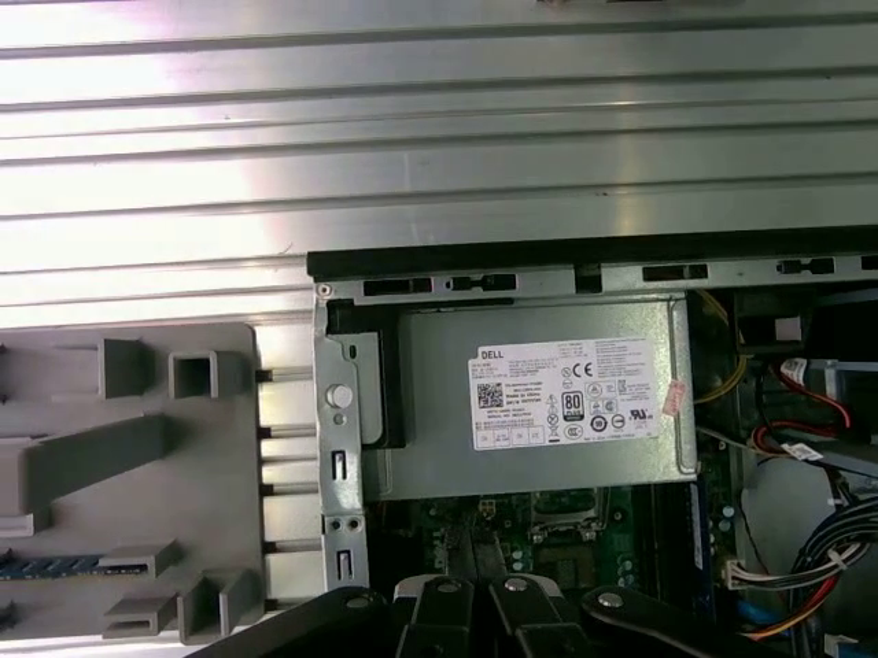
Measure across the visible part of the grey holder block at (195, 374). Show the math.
True span ~ 4.6 cm
Opposite edges: (169, 374), (242, 374)
Span in pixels = 242 - 169 = 73 px
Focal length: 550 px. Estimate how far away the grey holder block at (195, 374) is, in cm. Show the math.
Depth = focal length * true span / span in pixels = 550 * 4.6 / 73 = 34.7 cm
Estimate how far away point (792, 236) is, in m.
0.216
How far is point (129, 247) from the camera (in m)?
0.382
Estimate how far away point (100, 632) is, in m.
0.367
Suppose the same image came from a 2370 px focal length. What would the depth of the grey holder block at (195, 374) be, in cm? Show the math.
Depth = focal length * true span / span in pixels = 2370 * 4.6 / 73 = 149.3 cm
